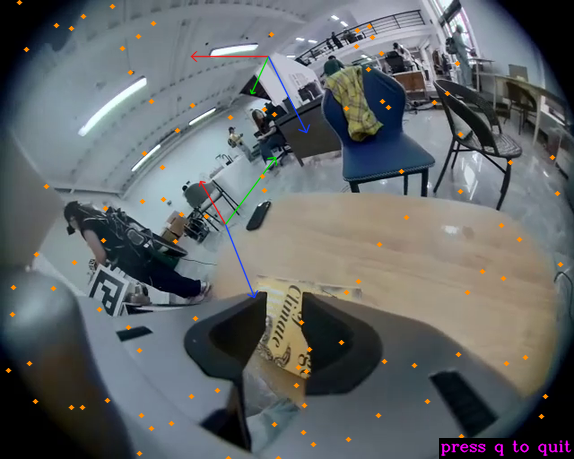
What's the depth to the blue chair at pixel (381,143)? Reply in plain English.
The photo places the blue chair at pixel (381,143) at a depth of 0.52 meters.
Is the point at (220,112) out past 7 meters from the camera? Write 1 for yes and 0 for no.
0
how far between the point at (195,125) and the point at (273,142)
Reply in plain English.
The distance from the point at (195,125) to the point at (273,142) is 3.66 meters.
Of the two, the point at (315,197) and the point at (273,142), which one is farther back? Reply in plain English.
Of the point at (315,197) and the point at (273,142), the one sitting further away is the point at (273,142).
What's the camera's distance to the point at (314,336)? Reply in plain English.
From where the picture was taken, the point at (314,336) is about 0.09 meters away.
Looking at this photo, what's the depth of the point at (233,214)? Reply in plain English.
The distance between the lens and the point at (233,214) is 2.13 meters.
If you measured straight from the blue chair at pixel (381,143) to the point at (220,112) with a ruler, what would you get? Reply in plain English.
Going straight from the blue chair at pixel (381,143) to the point at (220,112) covers 5.85 meters.
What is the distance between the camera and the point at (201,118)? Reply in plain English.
The point at (201,118) has a depth from the camera of 3.46 meters.
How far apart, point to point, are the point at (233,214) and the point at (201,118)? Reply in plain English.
The direct distance between the point at (233,214) and the point at (201,118) works out to 4.31 meters.
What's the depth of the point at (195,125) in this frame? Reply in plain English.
By my estimate, the point at (195,125) is 3.48 meters from the camera.
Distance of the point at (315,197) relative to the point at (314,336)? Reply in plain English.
The Euclidean distance from the point at (314,336) to the point at (315,197) measures 0.43 meters.
